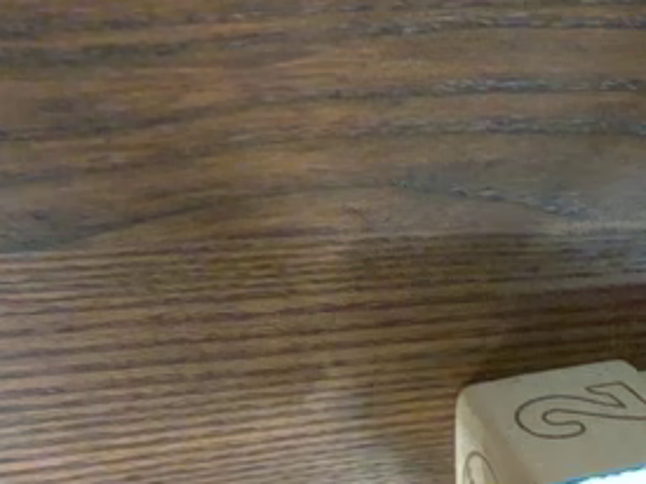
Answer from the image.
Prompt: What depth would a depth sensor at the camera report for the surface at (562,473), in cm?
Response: 9.0 cm.

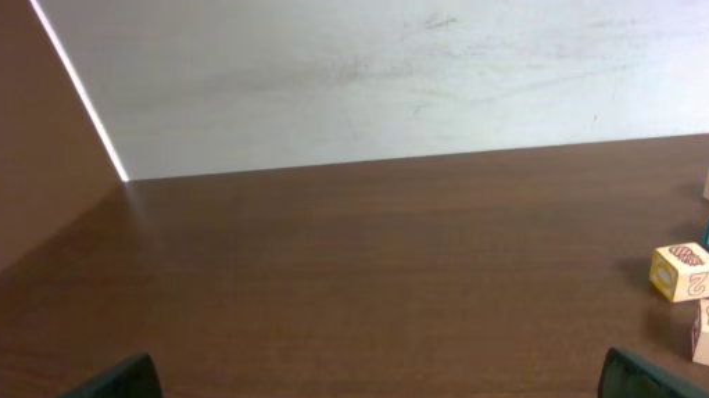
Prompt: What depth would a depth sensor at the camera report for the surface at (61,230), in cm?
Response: 62.2 cm.

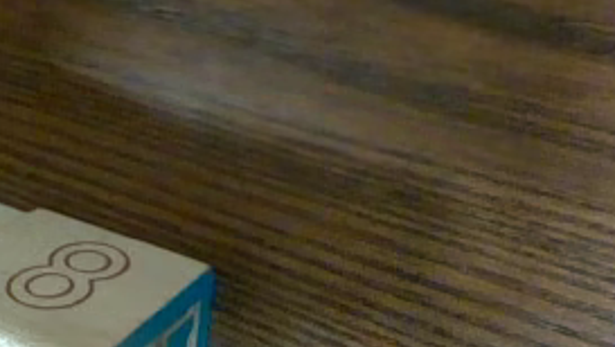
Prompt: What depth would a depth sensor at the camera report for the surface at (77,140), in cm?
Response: 10.4 cm.

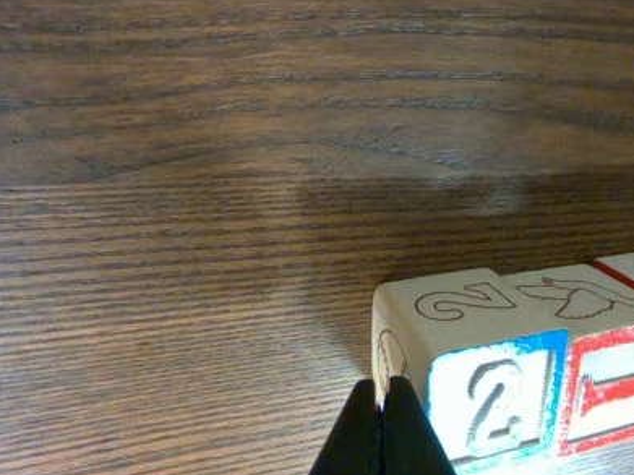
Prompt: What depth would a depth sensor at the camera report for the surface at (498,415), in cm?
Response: 9.8 cm.

